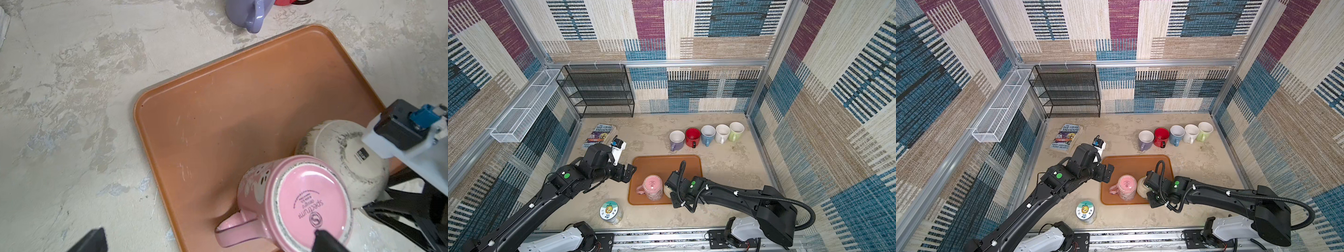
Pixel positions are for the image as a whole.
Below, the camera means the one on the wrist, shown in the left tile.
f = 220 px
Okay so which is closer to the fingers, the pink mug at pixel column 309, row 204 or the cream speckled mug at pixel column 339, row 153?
pink mug
